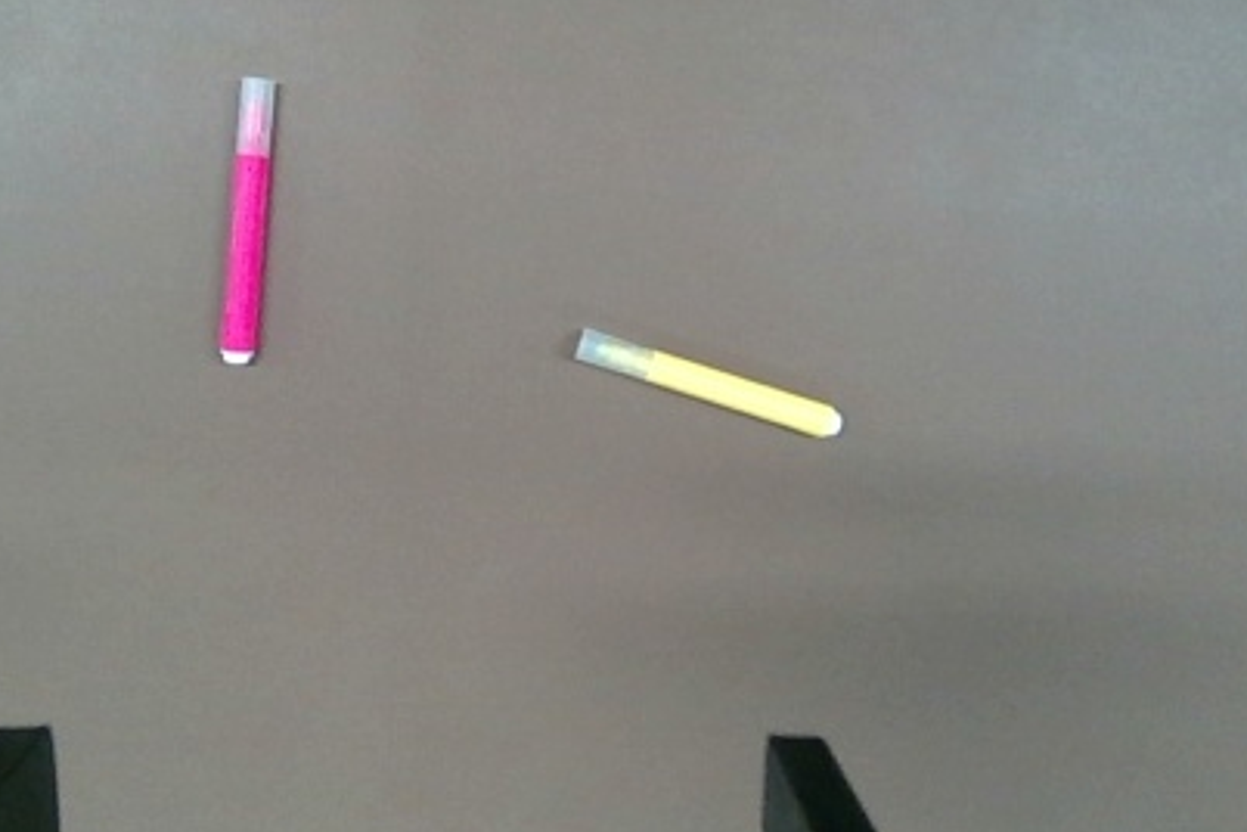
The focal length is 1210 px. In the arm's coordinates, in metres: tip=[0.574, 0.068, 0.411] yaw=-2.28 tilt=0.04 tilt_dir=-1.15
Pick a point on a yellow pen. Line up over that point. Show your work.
Yellow pen: at (708, 386)
Where the gripper would land: (460, 379)
Error right in the picture ≈ 0.119 m
Error up in the picture ≈ -0.006 m
Picture right, in the arm's axes = (cos(yaw), sin(yaw)) = (cos(-2.28), sin(-2.28)) = (-0.651, -0.759)
Picture up, in the arm's axes = (-sin(yaw), cos(yaw)) = (0.759, -0.651)
Move = error right × picture right + error up × picture up = 0.119 × (-0.651, -0.759) + (-0.006) × (0.759, -0.651) = (-0.082, -0.086) m
Goal = tip + move = (0.574, 0.068) + (-0.082, -0.086) = (0.492, -0.018) m
Length of the move = √((-0.082)² + (-0.086)²) = 0.119 m
Lined up before the move (within 0.02 m)? 0.119 ≥ 0.02, so no
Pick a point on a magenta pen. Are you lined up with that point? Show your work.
Magenta pen: at (249, 221)
Where the gripper would land: (460, 379)
Error right in the picture ≈ -0.096 m
Error up in the picture ≈ 0.077 m
Picture right, in the arm's axes = (cos(yaw), sin(yaw)) = (cos(-2.28), sin(-2.28)) = (-0.651, -0.759)
Picture up, in the arm's axes = (-sin(yaw), cos(yaw)) = (0.759, -0.651)
Move = error right × picture right + error up × picture up = -0.096 × (-0.651, -0.759) + 0.077 × (0.759, -0.651) = (0.121, 0.023) m
Goal = tip + move = (0.574, 0.068) + (0.121, 0.023) = (0.695, 0.091) m
Length of the move = √(0.121² + 0.023²) = 0.123 m
Lined up (within 0.02 m)? 0.123 ≥ 0.02, so no
